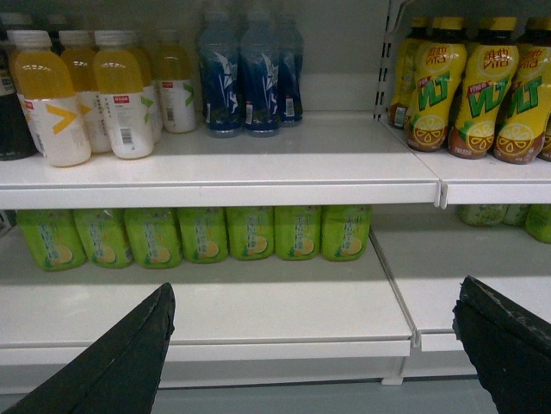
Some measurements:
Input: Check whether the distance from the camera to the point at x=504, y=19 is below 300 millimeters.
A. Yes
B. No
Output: B
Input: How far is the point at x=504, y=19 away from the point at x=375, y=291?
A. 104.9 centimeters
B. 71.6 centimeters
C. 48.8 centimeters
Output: C
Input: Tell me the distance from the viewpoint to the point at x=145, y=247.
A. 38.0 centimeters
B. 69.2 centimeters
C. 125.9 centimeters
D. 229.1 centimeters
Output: B
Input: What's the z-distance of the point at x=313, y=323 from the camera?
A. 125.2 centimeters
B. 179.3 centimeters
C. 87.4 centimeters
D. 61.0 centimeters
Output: D
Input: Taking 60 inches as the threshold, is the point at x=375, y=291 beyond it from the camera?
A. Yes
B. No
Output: B
